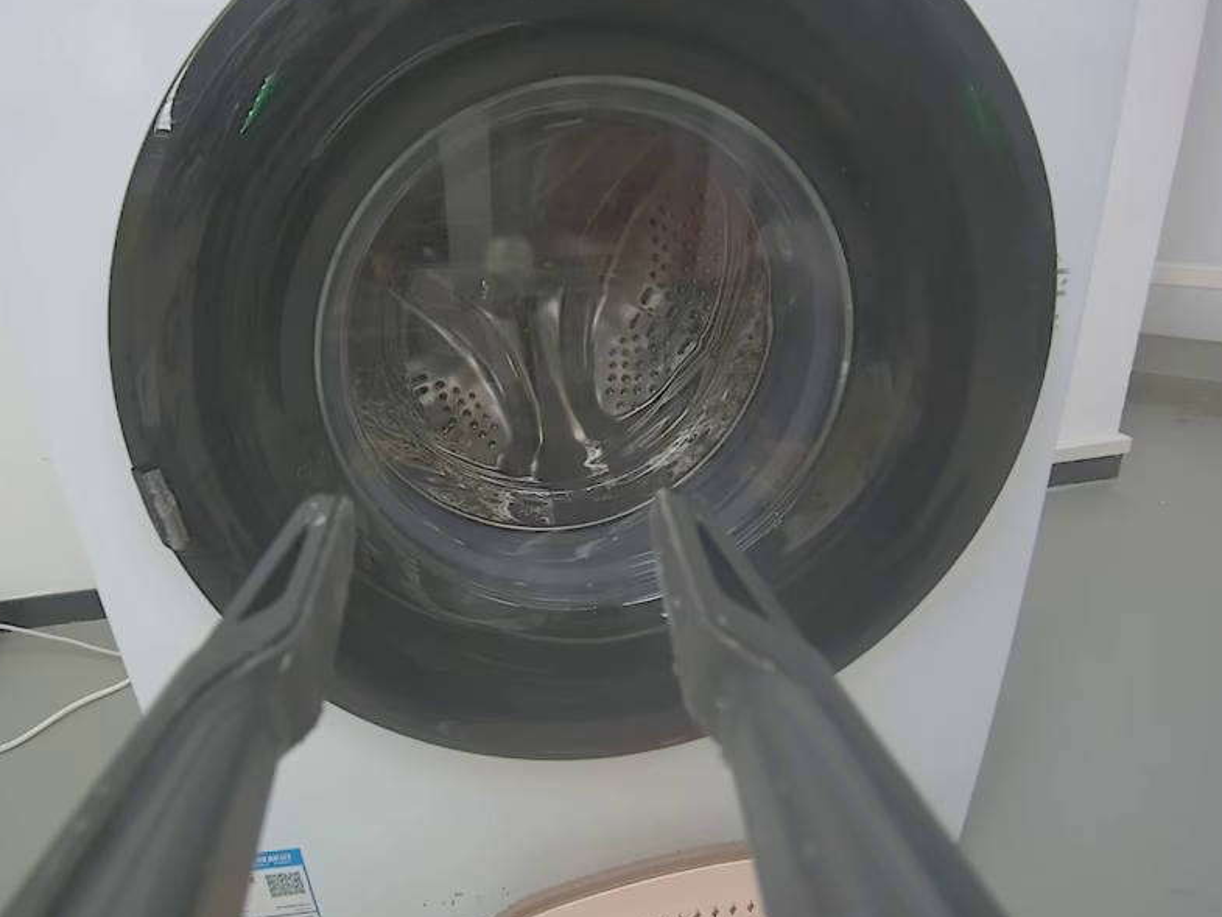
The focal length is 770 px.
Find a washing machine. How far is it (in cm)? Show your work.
Location: (505, 226)
Edges: (47, 439), (1051, 439)
Apparent size = 1051 - 47 = 1004 px
Real size ≈ 60.3 cm
Depth = focal length × real size / apparent size = 770 × 60.3 / 1004 = 46.2 cm
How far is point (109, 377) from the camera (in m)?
0.405
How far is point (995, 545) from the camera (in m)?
0.511
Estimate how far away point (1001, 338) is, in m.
0.404
